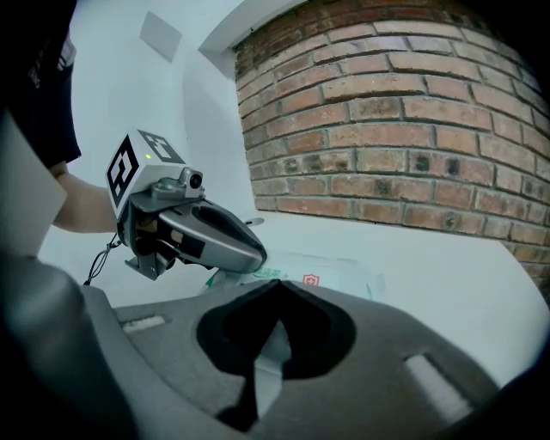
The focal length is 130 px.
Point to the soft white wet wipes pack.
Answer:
(344, 273)

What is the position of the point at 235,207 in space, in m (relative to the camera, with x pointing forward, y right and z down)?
(0.468, -0.156, -0.040)

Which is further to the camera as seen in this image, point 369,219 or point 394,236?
point 369,219

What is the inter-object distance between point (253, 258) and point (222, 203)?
1.195 ft

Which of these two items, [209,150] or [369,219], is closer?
[369,219]

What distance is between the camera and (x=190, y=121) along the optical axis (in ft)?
0.98

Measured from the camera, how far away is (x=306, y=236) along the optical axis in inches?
11.62

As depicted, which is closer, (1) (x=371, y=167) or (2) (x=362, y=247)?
(2) (x=362, y=247)

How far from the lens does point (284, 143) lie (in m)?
0.35

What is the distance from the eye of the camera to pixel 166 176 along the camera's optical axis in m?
0.11

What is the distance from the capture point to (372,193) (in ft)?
0.87

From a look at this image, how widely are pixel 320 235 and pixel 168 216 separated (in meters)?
0.28

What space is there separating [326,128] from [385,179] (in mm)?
184

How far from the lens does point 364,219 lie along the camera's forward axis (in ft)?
0.97

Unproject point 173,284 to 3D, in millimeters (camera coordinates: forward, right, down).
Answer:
(191, -196, 124)

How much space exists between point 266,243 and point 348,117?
13.79 inches

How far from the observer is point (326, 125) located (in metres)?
0.27

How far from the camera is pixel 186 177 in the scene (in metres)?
0.13
